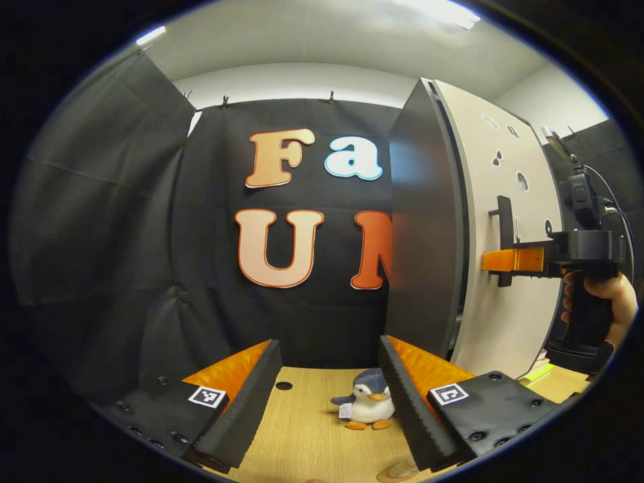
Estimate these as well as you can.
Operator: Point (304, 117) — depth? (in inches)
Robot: 32.4 in
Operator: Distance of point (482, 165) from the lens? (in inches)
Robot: 10.8 in
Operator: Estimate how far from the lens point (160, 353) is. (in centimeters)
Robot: 49.8 cm
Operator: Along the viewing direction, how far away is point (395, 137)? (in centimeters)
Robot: 58.1 cm
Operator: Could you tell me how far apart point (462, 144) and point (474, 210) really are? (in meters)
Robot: 0.141 m
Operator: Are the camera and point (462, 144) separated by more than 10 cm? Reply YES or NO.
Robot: YES
